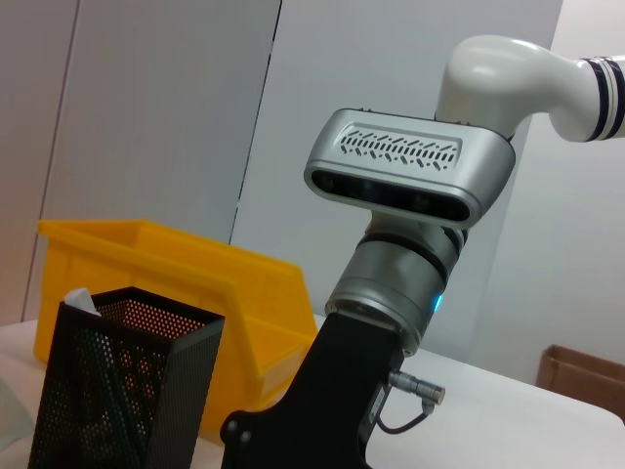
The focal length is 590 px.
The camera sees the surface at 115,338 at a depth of 32.0 cm.
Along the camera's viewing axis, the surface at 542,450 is 56.8 cm out.
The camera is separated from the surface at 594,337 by 247.0 cm.
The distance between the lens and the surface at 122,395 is 32.1 cm.
